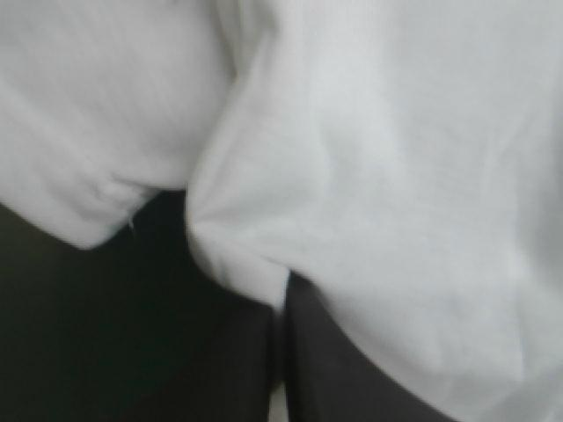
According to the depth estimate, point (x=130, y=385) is fifteen centimetres from the camera.
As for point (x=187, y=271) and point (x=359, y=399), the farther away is point (x=187, y=271).
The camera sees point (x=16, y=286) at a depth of thirteen centimetres.
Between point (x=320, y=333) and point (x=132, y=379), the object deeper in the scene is point (x=132, y=379).
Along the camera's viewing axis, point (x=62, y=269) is fourteen centimetres out.
